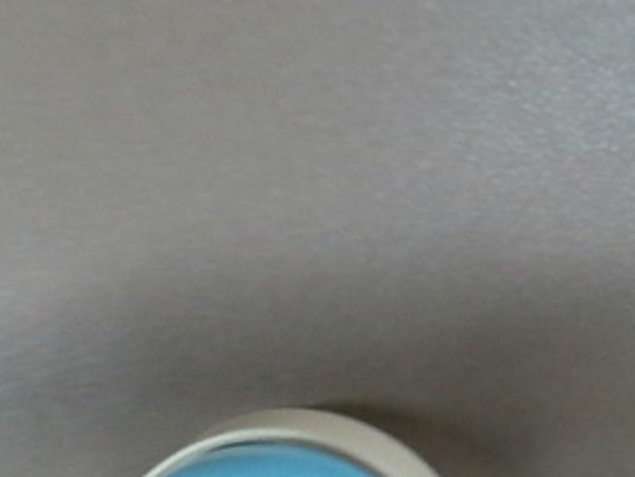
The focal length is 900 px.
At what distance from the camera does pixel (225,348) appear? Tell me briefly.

About 147 mm from the camera.

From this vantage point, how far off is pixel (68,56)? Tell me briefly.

Roughly 152 mm.

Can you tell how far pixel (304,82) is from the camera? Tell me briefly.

143 mm or so.

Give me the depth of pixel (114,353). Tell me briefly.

Looks like 151 mm.

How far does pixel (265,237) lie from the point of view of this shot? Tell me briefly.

Somewhere near 145 mm.

